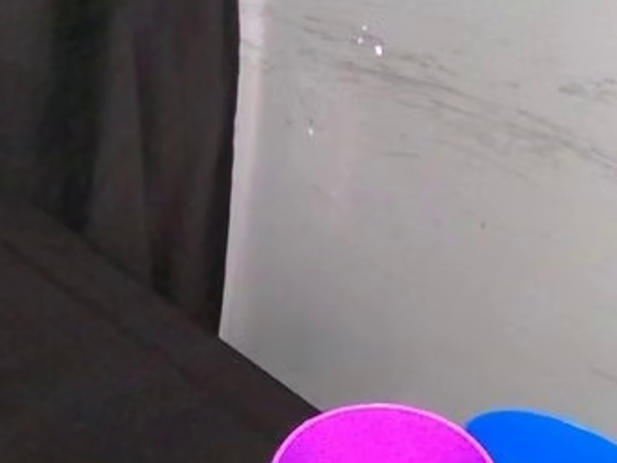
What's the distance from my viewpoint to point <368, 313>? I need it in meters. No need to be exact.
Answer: About 0.86 m.
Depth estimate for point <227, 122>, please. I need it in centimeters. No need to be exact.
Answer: It's about 87 cm away.
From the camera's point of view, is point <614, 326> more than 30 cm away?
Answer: Yes
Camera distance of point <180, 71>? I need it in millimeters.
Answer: Close to 841 mm.
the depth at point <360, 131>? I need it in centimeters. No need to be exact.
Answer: It's about 80 cm away.
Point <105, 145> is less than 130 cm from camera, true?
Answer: Yes
